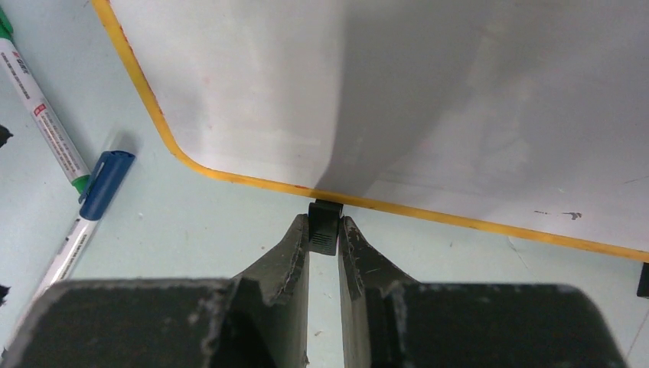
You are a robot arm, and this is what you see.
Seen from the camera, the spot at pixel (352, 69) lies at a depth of 10.2 cm.
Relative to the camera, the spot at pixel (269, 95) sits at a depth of 11.5 cm.
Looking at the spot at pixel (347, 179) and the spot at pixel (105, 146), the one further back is the spot at pixel (105, 146).
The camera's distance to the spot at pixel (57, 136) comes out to 18.6 cm.
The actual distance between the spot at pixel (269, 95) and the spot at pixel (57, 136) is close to 15.2 cm.
